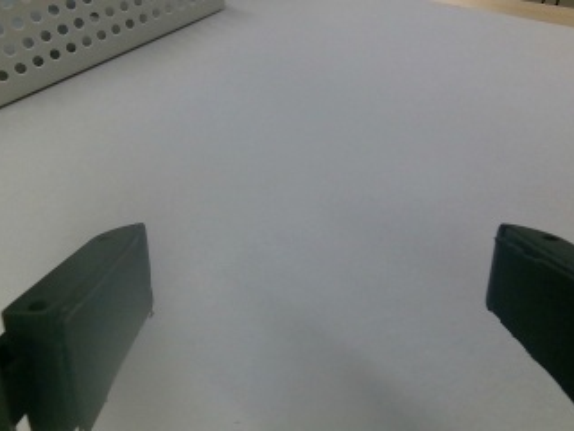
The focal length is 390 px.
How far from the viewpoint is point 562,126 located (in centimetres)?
23.9

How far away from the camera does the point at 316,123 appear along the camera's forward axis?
264 mm

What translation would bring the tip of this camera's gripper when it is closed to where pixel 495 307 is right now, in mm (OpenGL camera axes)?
(43, -14, 18)

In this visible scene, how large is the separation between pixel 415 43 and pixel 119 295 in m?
0.333

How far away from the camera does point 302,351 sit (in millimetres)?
157

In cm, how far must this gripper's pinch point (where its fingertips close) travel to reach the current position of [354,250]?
8.1

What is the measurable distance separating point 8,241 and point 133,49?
23.9 cm

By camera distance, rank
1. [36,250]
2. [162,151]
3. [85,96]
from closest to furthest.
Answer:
[36,250] < [162,151] < [85,96]

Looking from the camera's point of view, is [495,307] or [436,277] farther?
[436,277]

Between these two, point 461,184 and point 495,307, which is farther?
point 461,184

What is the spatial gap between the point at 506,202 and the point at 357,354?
0.115 m

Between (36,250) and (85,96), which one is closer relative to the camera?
(36,250)

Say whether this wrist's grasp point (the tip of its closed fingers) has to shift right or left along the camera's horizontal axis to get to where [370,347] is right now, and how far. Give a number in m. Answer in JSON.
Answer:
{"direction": "right", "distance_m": 0.026}

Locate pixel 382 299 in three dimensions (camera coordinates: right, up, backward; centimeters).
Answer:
(4.2, -3.6, -16.9)

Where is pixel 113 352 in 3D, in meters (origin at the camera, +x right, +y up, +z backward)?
(-0.034, -0.027, -0.075)

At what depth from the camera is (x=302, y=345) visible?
0.519 ft

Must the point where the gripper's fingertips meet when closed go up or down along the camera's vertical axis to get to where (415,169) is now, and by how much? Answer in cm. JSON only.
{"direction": "up", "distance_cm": 3.5}

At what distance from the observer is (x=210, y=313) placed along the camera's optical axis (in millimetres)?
172

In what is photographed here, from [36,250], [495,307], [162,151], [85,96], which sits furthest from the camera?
[85,96]

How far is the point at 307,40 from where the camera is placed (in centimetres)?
35.3

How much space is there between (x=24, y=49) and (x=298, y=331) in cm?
31.8

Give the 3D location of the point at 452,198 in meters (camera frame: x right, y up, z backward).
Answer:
(0.088, 0.009, -0.206)

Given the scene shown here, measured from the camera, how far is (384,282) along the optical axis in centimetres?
17.5

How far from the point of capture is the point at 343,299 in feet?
0.561

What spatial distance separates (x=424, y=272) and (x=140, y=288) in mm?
131

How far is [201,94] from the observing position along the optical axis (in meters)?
0.304

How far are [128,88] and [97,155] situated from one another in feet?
0.292
